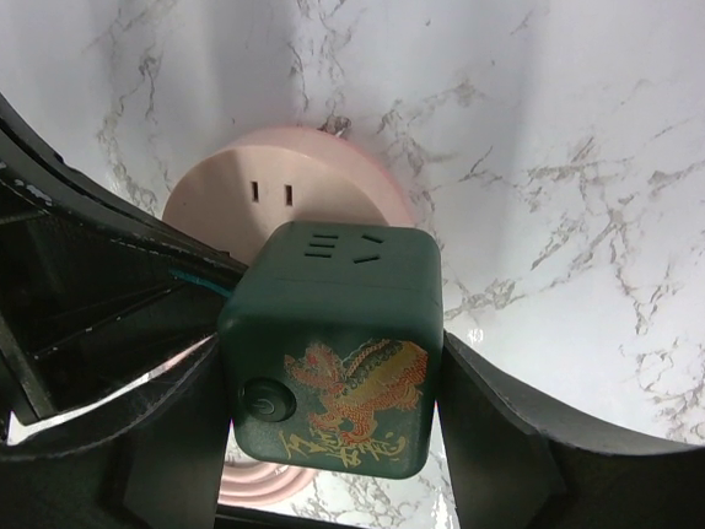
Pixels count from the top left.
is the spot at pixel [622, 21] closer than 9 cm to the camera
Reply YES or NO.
NO
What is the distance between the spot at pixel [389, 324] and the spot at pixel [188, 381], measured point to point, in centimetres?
4.7
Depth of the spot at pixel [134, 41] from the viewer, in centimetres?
18.9
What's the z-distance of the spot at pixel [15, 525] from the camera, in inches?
2.0
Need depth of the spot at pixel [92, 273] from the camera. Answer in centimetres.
13.5
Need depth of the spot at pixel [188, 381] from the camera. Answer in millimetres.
101
